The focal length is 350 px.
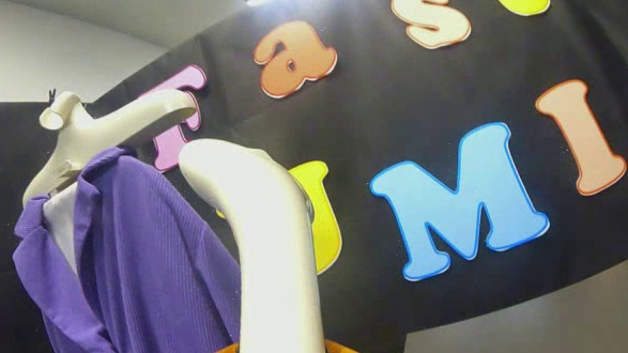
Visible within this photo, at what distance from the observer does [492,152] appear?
0.728m

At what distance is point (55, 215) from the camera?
382 millimetres

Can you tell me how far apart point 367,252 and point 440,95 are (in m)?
0.464

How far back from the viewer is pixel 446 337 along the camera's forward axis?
0.458m

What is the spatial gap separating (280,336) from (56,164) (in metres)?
0.485

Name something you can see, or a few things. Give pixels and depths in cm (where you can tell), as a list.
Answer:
- white mannequin hanger (87, 138)
- purple shirt (140, 276): 31.9 cm
- white garment steamer (274, 297): 11.3 cm

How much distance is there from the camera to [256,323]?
0.108m

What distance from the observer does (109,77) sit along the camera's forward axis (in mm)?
2098

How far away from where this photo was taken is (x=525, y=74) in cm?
70.9

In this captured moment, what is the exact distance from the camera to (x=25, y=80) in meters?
1.393

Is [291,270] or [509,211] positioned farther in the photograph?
[509,211]

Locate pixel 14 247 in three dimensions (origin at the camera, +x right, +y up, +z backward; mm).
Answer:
(-893, -235, -749)

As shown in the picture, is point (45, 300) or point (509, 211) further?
point (509, 211)

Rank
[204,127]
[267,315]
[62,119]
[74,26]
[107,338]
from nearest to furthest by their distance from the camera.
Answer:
[267,315]
[107,338]
[62,119]
[204,127]
[74,26]

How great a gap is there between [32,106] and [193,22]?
219.3cm

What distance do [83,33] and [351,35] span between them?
89.46 inches

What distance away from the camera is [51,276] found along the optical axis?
348 mm

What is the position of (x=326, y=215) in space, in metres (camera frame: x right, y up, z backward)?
(0.033, -0.109, -0.858)
